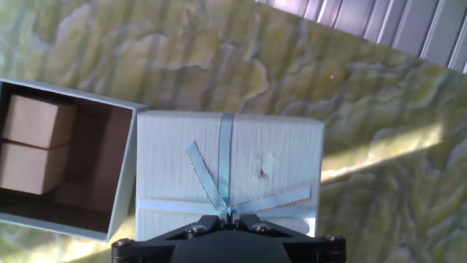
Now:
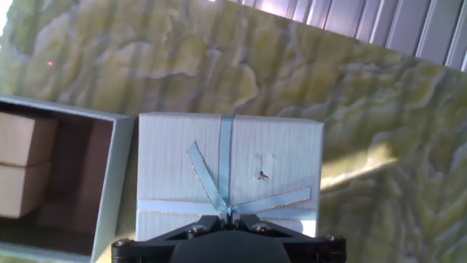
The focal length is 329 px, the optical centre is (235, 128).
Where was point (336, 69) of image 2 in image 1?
[343, 66]
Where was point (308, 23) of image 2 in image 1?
[318, 21]
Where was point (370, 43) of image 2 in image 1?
[377, 43]
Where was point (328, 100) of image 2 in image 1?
[334, 96]
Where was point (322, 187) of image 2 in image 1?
[323, 180]
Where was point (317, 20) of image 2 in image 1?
[327, 17]
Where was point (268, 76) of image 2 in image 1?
[278, 71]
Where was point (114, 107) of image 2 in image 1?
[132, 95]
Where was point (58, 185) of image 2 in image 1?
[76, 167]
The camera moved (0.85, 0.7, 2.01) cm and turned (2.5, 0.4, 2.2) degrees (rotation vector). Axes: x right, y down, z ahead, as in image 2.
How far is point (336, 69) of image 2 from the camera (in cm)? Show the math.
Match in image 1: (343, 66)
Lens distortion: small
With the camera's turn undone = (343, 66) rotated by (-2.5, -0.4, -2.2) degrees = (338, 77)
Disparity in y = 77 - 69 = 8 px, too small to triangulate
Depth ≈ 37.8 cm
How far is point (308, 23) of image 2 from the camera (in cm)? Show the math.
Match in image 1: (318, 21)
Lens distortion: small
With the camera's turn undone = (318, 21) rotated by (-2.5, -0.4, -2.2) degrees = (311, 34)
Disparity in y = 34 - 23 = 11 px
Pixels from centre = 34 - 128 = -94 px
Depth = (focal length * move down - pixels from centre * move ahead) / disparity = (329 * 0.7 - (-94) * 2.01) / 11 = (230.3 - (-188.94)) / 11 = 419.24 / 11 = 38.1 cm
